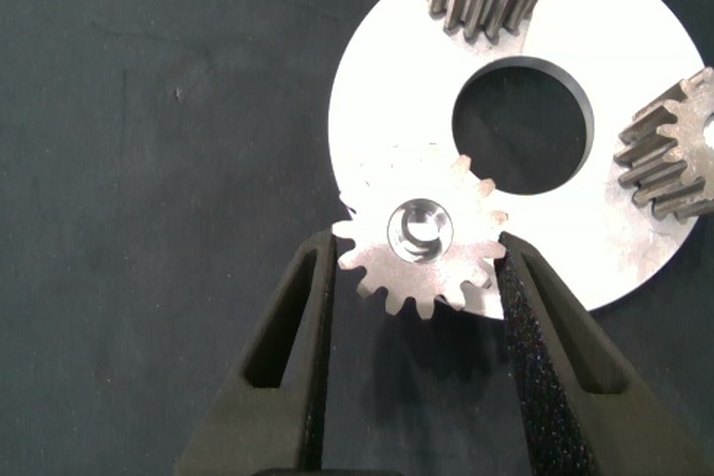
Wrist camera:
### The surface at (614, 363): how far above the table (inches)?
Its height is 3.6 inches.

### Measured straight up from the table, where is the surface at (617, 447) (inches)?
It's 4.0 inches up.

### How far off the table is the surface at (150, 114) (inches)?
Its height is 0.0 inches.

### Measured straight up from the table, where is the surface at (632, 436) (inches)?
Its height is 4.0 inches.

